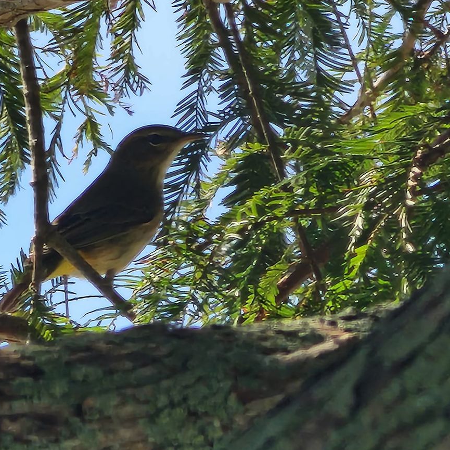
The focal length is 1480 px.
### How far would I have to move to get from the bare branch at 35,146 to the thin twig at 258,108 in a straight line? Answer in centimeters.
10.4

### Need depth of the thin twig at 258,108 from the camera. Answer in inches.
26.6

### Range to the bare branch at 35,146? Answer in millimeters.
655

